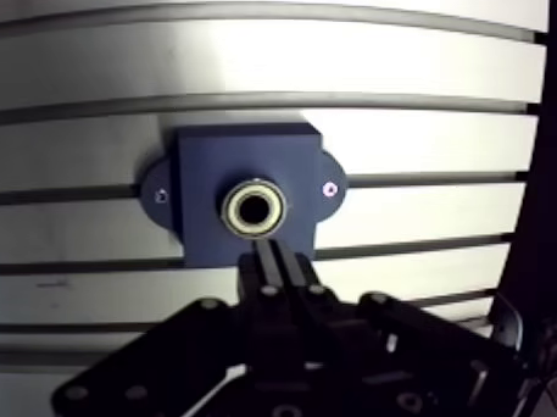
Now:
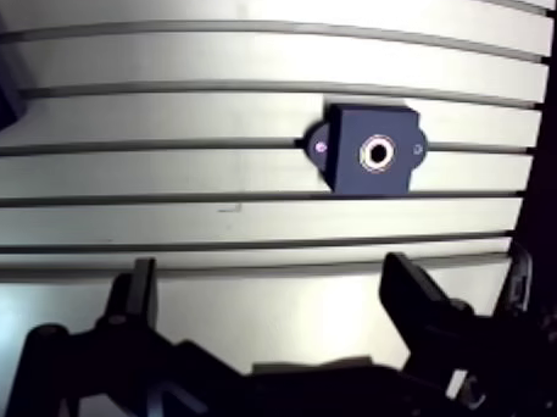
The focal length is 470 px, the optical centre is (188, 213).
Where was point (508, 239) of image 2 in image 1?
[490, 299]
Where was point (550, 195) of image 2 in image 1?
[550, 199]
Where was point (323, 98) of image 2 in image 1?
[159, 120]
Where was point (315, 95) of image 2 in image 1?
[145, 118]
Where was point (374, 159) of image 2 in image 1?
[248, 215]
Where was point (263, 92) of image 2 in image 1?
[67, 119]
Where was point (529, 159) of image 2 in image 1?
[520, 187]
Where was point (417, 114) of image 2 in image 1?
[319, 134]
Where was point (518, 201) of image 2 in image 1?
[504, 248]
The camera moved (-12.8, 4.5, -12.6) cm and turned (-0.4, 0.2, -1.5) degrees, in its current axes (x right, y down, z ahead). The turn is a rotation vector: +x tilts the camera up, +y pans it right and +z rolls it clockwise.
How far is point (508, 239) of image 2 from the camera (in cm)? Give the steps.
Match in image 1: (490, 299)
Lens distortion: too large to triangulate
Estimated depth ≈ 44.6 cm
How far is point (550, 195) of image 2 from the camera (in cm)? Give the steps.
Match in image 1: (550, 199)
Lens distortion: too large to triangulate
Estimated depth ≈ 143.5 cm
